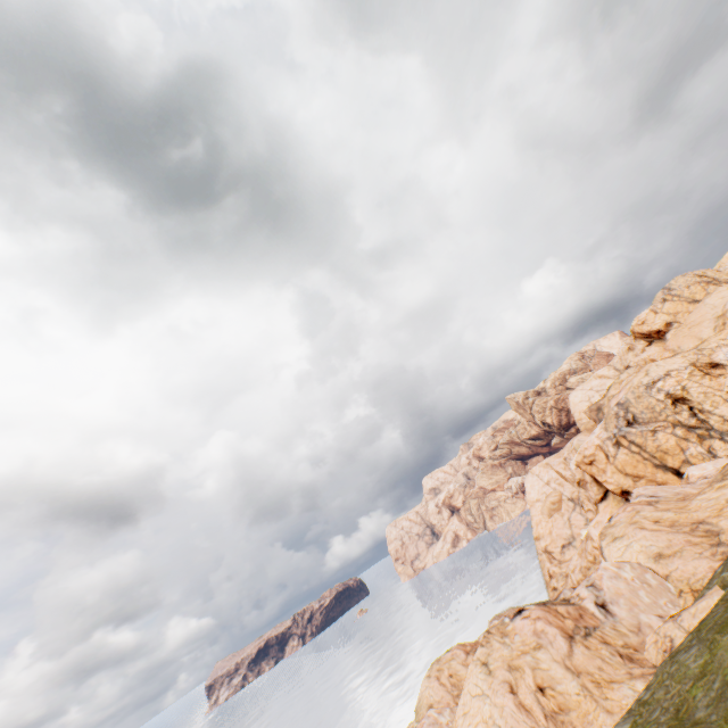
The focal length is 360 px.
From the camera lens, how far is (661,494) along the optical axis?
118ft

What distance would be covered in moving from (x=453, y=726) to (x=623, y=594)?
1382 cm

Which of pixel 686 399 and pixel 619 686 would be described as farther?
pixel 686 399

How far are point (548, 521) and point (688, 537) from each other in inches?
2119

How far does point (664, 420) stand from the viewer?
47.0 meters

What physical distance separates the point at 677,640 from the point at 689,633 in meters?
0.80

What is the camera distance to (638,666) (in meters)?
19.8

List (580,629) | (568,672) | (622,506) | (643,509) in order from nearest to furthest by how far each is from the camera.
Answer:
(568,672) < (580,629) < (643,509) < (622,506)

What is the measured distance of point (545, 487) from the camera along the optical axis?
77375 mm

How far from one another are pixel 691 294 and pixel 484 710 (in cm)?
7338

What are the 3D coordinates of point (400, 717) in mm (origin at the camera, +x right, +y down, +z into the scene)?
(6157, 58825, 60625)

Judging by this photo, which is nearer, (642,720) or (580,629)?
(642,720)

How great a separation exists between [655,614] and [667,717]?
7.13 meters

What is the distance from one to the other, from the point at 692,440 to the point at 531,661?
1566 inches

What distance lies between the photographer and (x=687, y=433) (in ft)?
149

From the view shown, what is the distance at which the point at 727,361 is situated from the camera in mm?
46562

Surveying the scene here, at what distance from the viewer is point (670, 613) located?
22.9 meters

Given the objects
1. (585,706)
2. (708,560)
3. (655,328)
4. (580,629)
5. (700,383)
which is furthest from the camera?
(655,328)

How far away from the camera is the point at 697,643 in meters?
17.4

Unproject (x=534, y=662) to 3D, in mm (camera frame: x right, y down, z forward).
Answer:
(9760, 17137, 20891)

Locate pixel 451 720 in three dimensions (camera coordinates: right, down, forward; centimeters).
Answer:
(670, 2746, 2803)

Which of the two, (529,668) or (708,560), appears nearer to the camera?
(529,668)

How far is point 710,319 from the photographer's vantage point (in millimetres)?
51812
